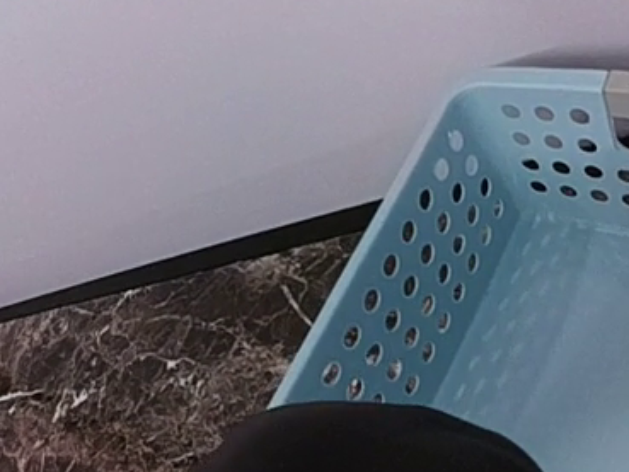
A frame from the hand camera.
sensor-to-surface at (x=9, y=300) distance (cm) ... 56
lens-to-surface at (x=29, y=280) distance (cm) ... 51
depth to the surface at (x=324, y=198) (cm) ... 36
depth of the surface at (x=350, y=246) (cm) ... 33
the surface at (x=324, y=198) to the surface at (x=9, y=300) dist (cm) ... 40
